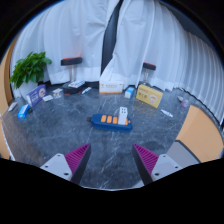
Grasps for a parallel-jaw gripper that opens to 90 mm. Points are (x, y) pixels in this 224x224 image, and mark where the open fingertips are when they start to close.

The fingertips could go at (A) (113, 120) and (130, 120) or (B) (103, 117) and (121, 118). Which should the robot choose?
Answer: A

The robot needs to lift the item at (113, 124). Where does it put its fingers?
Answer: [[113, 114], [131, 117]]

